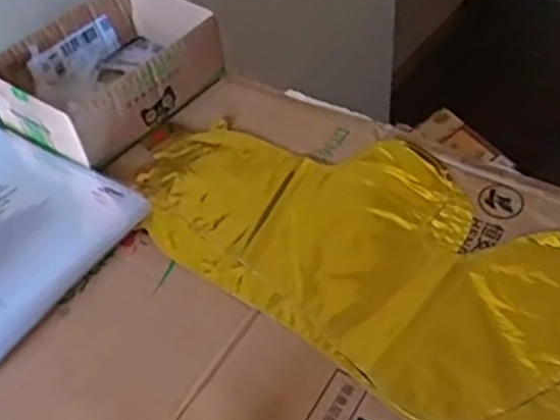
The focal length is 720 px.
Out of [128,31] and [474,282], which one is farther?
[128,31]

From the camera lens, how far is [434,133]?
119.4cm

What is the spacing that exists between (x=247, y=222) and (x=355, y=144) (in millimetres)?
135

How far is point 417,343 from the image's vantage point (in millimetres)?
528

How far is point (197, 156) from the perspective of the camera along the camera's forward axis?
2.180 feet

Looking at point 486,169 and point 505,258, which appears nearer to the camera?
point 505,258

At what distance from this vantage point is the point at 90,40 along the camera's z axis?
0.739 m

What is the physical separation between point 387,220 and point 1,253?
0.312 metres

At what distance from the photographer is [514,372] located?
0.506m

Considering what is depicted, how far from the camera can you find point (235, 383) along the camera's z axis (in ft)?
1.692

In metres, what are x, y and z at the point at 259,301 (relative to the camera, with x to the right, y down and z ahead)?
(-0.015, 0.069, 0.554)

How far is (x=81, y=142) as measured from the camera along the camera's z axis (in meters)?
0.628

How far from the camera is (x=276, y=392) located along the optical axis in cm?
50.7

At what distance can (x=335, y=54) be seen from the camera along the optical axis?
1.458m

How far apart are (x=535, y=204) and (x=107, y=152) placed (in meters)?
0.376

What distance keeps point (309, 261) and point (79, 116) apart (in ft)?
0.746

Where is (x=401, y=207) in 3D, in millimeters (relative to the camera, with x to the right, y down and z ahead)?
(104, -2, 611)

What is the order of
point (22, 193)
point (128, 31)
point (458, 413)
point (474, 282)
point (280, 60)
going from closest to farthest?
point (458, 413)
point (474, 282)
point (22, 193)
point (128, 31)
point (280, 60)

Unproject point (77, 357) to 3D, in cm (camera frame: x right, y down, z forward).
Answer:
(-14.6, 10.6, 53.7)

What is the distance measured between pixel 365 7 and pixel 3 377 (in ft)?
3.606

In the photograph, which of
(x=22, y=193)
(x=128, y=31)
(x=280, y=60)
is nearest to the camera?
(x=22, y=193)

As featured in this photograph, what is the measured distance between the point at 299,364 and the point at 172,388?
9.0cm

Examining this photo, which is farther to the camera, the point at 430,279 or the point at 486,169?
the point at 486,169
